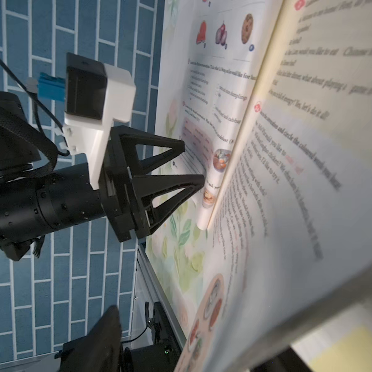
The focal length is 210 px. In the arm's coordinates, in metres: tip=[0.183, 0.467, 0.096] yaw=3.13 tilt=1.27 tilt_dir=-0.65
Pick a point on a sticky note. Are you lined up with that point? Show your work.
Sticky note: pixel (352, 351)
Where the gripper would land if it went straight down: (304, 291)
Offset right in the image ~ 0.024 m
Offset up in the image ~ -0.020 m
Image right, in the arm's axes = (cos(yaw), sin(yaw)) = (cos(3.13), sin(3.13)) = (-1.000, 0.012)
Image up, in the arm's axes = (-sin(yaw), cos(yaw)) = (-0.012, -1.000)
Move = offset right * image right + offset up * image up = 0.024 * (-1.000, 0.012) + (-0.020) * (-0.012, -1.000) = (-0.024, 0.020) m
Target = tip + move = (0.183, 0.467) + (-0.024, 0.020) = (0.159, 0.487) m
Distance to move = sqrt((-0.024)**2 + 0.020**2) = 0.031 m
Lined up (within 0.02 m)? 0.031 >= 0.02, so no
